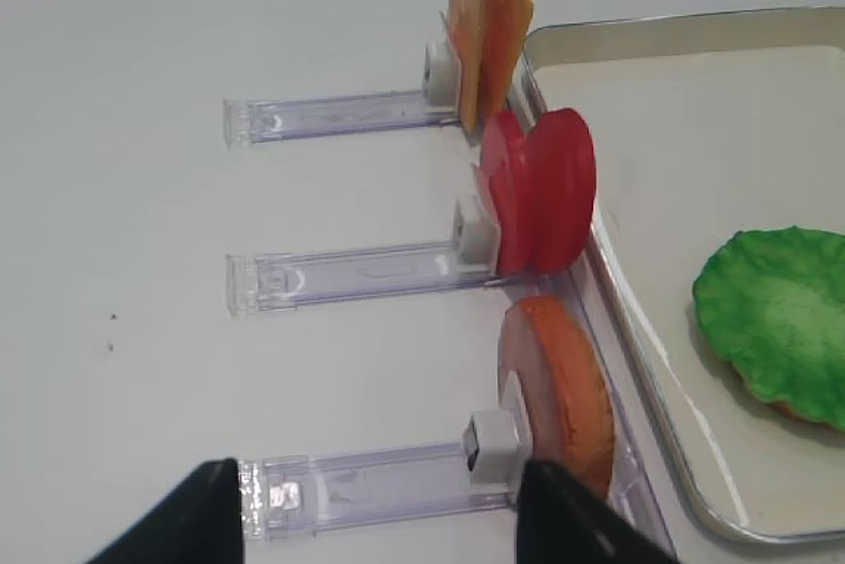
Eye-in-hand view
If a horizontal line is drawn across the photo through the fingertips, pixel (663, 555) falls below it.
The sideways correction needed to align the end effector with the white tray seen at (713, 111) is 8.7 in to the right.
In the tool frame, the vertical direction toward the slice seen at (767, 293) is down.
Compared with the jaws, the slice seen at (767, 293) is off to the right.
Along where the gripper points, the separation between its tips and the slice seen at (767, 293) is 9.5 in.
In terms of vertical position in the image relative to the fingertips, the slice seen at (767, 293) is further up.
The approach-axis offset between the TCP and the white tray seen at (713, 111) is 15.1 in.
